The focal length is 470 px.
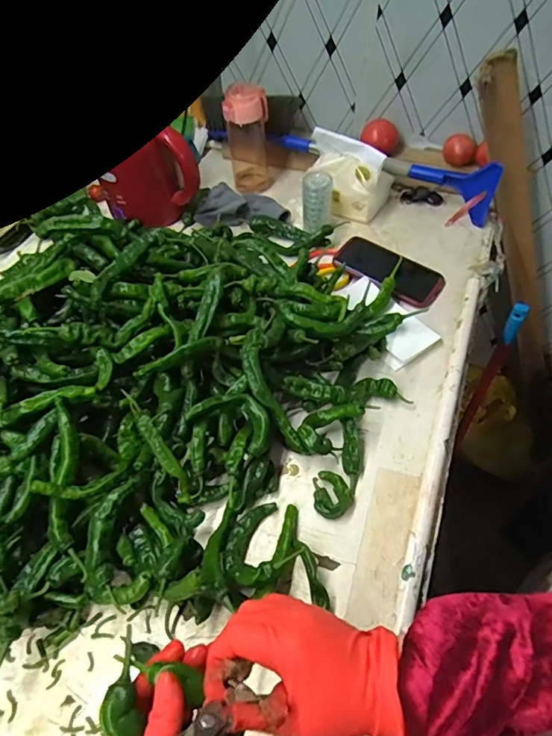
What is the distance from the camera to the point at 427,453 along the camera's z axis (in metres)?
0.581

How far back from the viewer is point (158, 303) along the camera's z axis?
0.588 metres

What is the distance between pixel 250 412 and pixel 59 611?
0.285 meters

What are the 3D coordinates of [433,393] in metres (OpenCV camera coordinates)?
(0.214, 0.035, 0.641)

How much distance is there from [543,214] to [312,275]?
61.8 centimetres

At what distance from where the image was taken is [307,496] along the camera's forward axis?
1.844ft

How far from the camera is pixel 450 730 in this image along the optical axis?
28.4cm

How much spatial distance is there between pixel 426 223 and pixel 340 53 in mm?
361

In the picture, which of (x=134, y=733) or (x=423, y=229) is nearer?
(x=134, y=733)

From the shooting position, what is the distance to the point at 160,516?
53.2 cm

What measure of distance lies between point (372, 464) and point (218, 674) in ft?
1.081

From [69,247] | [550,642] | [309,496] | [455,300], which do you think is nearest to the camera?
[550,642]

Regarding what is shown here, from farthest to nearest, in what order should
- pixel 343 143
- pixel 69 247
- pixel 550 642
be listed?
pixel 343 143 > pixel 69 247 > pixel 550 642

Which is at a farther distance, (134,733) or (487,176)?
(487,176)

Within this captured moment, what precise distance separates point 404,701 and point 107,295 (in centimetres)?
51.0

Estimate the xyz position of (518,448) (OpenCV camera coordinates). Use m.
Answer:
(0.649, 0.215, 1.266)

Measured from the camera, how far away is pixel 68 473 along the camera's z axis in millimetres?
512

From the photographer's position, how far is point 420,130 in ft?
3.080

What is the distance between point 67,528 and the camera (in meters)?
0.489

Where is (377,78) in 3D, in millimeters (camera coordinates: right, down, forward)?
(192, -551, 898)

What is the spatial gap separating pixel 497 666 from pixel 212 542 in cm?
30.5

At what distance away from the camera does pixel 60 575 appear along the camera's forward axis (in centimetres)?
47.3

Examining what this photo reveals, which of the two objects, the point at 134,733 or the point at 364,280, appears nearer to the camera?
the point at 134,733
